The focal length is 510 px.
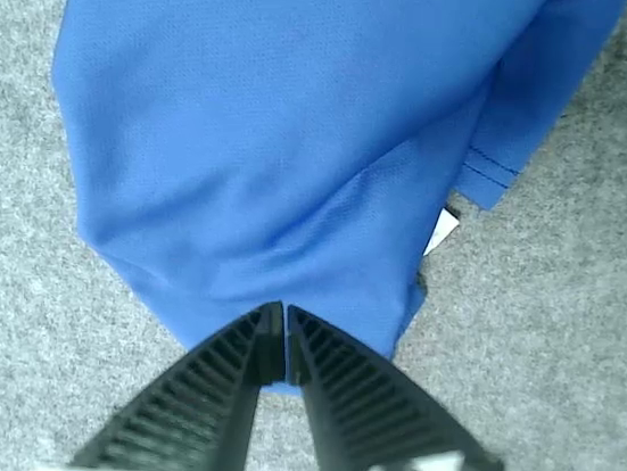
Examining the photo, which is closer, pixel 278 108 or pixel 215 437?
pixel 215 437

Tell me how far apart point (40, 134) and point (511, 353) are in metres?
0.256

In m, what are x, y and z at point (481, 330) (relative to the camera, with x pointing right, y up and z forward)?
(0.077, -0.043, 0.236)

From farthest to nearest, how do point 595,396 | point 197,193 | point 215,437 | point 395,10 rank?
point 595,396 > point 197,193 > point 395,10 > point 215,437

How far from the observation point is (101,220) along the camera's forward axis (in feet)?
0.681

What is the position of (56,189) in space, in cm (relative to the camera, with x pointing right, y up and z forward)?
(-13.5, 2.4, 27.0)

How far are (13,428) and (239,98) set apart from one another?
0.257 meters

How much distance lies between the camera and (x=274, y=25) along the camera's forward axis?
0.175 meters

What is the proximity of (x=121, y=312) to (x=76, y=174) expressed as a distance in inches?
4.06

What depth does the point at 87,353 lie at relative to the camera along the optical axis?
28.6 cm

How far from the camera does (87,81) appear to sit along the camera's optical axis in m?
0.180

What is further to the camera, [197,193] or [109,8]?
[197,193]

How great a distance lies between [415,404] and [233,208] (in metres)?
0.130

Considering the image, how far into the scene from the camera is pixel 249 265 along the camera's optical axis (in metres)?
0.224

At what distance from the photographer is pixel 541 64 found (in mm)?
193

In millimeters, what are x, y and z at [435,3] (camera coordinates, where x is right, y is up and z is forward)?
(40, 76, 169)

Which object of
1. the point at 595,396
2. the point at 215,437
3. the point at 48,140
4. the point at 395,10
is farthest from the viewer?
the point at 48,140

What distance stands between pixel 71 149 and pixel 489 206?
0.168 meters

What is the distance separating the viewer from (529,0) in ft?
0.554

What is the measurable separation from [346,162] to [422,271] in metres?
0.074

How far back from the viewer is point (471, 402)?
24.4cm

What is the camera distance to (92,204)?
0.203m

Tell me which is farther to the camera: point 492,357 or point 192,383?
point 492,357
